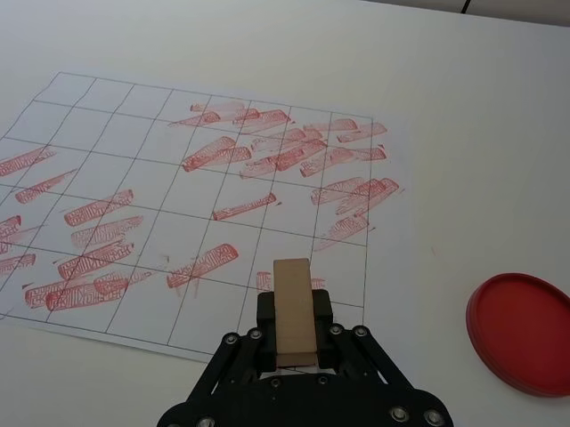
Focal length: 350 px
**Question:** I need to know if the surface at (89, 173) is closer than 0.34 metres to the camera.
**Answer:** yes

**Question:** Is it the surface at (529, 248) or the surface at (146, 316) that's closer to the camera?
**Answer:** the surface at (146, 316)

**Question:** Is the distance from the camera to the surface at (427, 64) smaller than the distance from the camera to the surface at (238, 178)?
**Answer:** no

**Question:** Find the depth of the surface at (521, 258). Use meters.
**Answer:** about 0.222 metres

